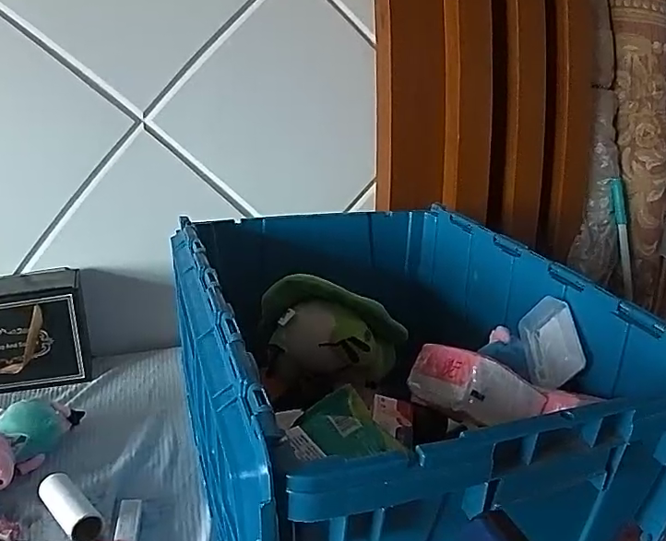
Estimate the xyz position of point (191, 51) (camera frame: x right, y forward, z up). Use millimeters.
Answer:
(-234, 939, 398)

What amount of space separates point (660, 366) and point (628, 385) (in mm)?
45

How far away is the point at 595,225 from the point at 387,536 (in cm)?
109.8

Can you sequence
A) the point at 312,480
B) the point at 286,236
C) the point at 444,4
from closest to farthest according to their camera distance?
the point at 312,480 < the point at 286,236 < the point at 444,4

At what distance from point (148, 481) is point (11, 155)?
61.1 centimetres

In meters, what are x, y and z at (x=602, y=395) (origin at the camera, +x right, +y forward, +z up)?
(0.279, 0.522, -0.115)

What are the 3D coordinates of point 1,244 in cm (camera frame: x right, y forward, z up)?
(-58.7, 89.4, 6.1)

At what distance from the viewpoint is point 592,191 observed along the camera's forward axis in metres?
1.207

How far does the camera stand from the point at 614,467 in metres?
0.364

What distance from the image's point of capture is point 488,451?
31.2cm

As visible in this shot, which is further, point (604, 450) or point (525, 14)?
point (525, 14)

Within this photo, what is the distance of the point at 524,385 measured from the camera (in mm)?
467

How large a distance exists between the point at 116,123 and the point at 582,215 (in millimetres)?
991

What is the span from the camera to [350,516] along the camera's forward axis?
29.7 centimetres

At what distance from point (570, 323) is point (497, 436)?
0.299m

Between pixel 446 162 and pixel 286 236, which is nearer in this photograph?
pixel 286 236

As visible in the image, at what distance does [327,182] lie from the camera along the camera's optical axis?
110.9 cm

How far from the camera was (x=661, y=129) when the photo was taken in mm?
1185

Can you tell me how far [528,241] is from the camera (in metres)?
1.164

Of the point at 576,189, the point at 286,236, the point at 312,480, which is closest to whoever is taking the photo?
the point at 312,480

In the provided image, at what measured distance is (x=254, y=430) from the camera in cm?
29.2

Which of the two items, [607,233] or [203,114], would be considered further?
[607,233]

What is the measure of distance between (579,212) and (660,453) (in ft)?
2.947
